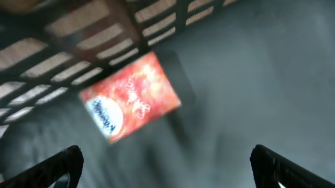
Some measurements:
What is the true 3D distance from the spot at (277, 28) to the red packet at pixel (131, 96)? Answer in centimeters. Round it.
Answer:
About 17 centimeters.
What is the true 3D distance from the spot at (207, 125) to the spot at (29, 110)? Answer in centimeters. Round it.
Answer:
About 18 centimeters.
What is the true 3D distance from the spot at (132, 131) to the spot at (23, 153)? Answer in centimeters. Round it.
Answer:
About 12 centimeters.
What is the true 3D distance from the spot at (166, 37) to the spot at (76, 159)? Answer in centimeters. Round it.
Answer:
About 12 centimeters.
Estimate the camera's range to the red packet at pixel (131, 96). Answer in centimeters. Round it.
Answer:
About 16 centimeters.
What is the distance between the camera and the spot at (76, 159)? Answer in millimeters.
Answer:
About 89 millimeters.
